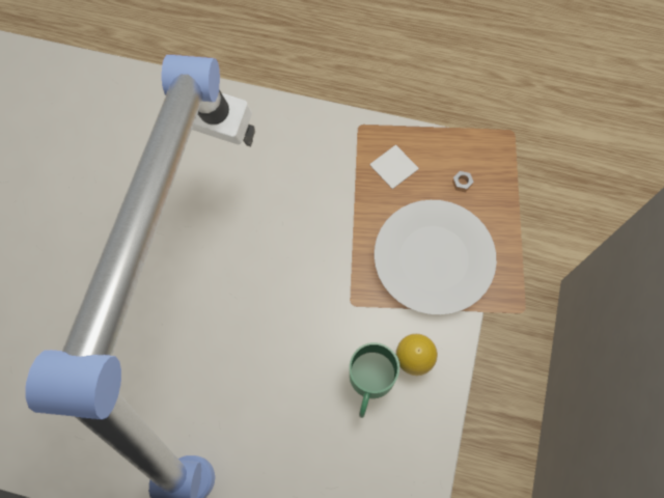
**Question:** The tile seen at 393,167 — depth in inches? Return JSON.
**Answer:** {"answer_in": 44.5}

**Question:** Need to know the nearer one: the nut seen at 466,178 or point 187,109. Return JSON.
**Answer:** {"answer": "point 187,109"}

**Question:** Point 433,209 and point 525,220: which of them is farther from the lens? Return JSON.
**Answer:** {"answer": "point 525,220"}

**Question:** For the log: distance between the nut seen at 466,178 and the tile seen at 393,167 in inches? Return JSON.
**Answer:** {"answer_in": 5.4}

**Question:** How far is the mug seen at 372,371 from me, looking through this camera in inches? Return JSON.
**Answer:** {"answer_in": 39.5}

**Question:** How far off is the plate seen at 435,256 from whoever took this picture in inches? Return JSON.
**Answer:** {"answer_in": 42.1}

